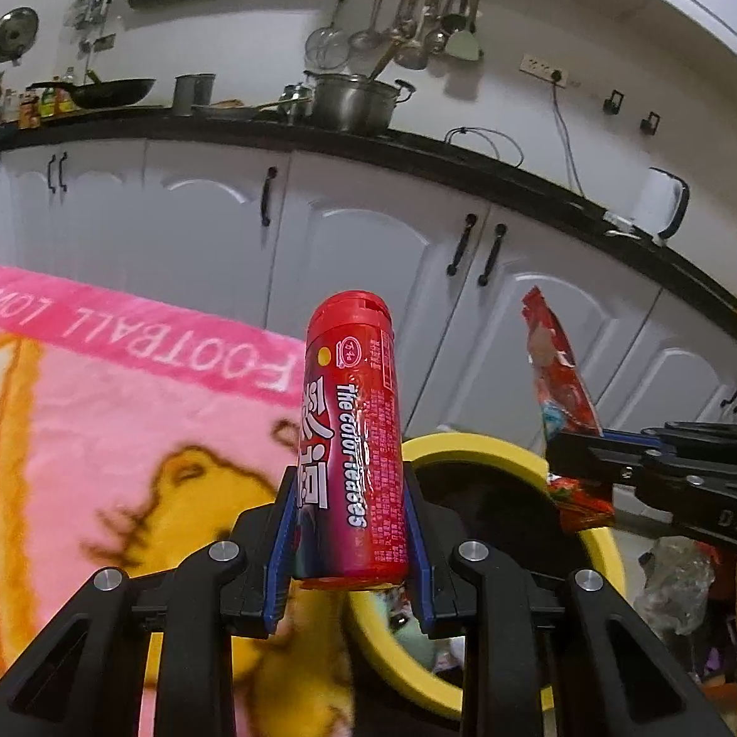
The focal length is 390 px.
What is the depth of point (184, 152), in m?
0.697
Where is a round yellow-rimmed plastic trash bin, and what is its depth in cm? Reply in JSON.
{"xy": [436, 695], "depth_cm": 17.5}
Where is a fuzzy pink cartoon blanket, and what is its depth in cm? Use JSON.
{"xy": [77, 429], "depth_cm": 22.0}
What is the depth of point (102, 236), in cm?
88.8
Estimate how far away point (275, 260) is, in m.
0.797
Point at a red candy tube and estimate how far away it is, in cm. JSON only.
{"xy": [349, 497], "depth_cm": 8.9}
